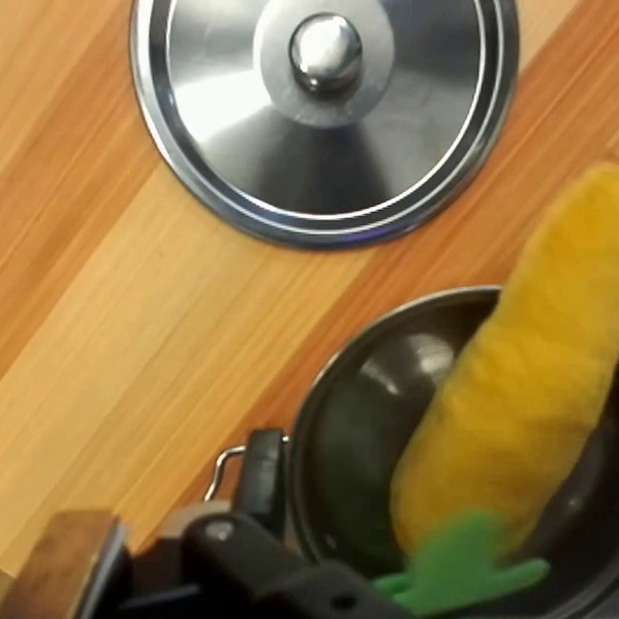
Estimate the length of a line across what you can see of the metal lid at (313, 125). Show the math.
Physical size ≈ 8.9 cm
Edge pixels: (147, 125), (501, 125)
Size in the image = 501 - 147 = 354 px
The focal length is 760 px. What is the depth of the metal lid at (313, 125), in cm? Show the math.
Depth = focal length * physical size / size in the image = 760 * 8.9 / 354 = 19.1 cm
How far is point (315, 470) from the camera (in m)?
0.20
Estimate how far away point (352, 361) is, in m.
0.20
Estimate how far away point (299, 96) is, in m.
0.19
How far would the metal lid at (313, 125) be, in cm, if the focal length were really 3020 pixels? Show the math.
Depth = focal length * physical size / size in the image = 3020 * 8.9 / 354 = 75.9 cm
